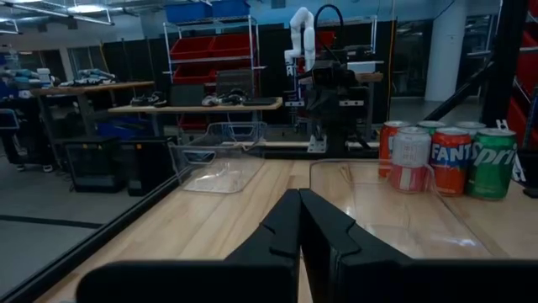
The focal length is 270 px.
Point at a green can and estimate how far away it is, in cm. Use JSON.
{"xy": [493, 151], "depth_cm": 46.5}
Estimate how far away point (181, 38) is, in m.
3.62
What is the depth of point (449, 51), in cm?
397.4
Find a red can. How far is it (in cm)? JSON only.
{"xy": [450, 140], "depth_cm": 48.4}
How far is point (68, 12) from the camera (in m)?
4.38
